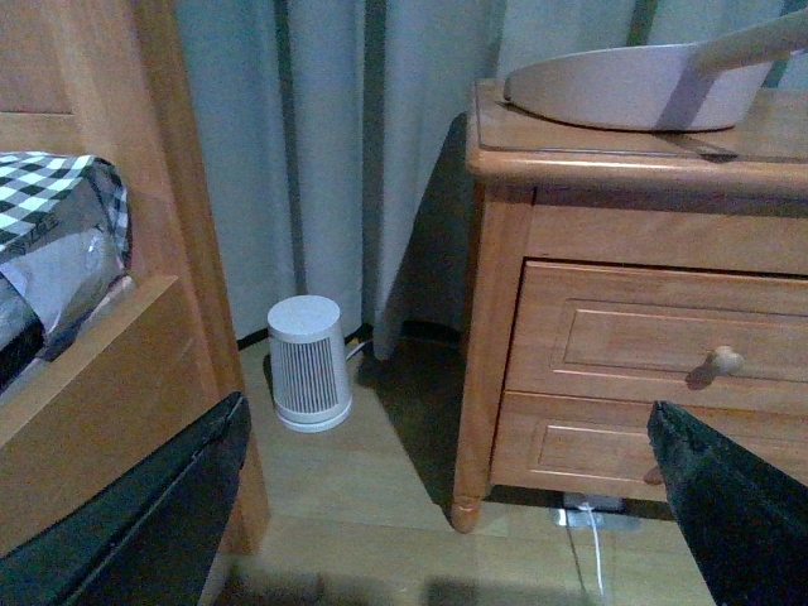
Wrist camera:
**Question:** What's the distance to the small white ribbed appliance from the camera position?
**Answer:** Measured from the camera, the small white ribbed appliance is 76.5 cm away.

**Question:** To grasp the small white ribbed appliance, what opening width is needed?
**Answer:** The small white ribbed appliance is roughly 11.6 cm across.

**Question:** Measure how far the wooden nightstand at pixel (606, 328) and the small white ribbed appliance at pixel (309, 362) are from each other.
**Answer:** The straight-line distance between the wooden nightstand and the small white ribbed appliance is 45.7 cm.

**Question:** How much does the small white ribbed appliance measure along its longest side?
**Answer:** Measured end to end, the small white ribbed appliance is approximately 21.9 cm.

